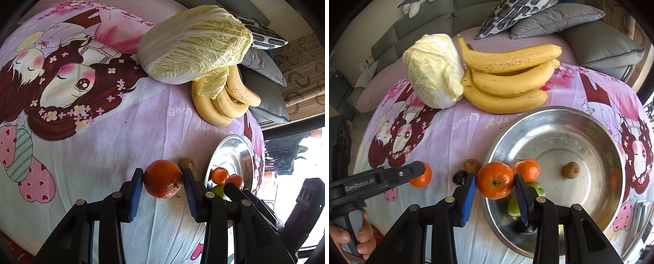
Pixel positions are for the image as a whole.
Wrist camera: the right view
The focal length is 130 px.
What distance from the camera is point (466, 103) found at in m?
0.259

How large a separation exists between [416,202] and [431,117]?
0.643 feet

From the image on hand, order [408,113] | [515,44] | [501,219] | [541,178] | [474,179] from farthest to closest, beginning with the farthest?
1. [515,44]
2. [408,113]
3. [541,178]
4. [501,219]
5. [474,179]

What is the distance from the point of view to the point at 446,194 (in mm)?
191

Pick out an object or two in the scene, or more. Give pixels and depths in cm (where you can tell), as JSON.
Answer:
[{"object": "tangerine", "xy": [527, 170], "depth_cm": 15.5}, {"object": "green fruit", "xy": [537, 187]}, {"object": "napa cabbage", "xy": [434, 71], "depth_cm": 15.3}, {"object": "dark plum", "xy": [460, 177], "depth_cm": 18.5}, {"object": "kiwi", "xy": [571, 170], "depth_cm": 15.0}, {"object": "steel bowl", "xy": [563, 140], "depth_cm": 19.0}]

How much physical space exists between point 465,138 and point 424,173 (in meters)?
0.100

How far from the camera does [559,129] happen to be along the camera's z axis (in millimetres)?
194

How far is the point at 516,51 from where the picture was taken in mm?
161

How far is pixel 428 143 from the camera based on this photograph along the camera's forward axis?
0.783 ft

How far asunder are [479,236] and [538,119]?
210 millimetres

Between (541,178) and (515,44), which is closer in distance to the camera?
(541,178)

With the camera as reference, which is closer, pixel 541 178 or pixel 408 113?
pixel 541 178

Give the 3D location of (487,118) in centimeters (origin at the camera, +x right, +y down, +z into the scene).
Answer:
(-1.2, -4.8, 23.7)

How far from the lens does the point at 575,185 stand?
159 millimetres

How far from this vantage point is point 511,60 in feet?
0.545

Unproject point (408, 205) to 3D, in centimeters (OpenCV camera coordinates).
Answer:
(-17.9, 13.1, 19.1)

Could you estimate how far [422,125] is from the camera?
0.266 meters

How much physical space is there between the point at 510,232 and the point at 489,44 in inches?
21.71
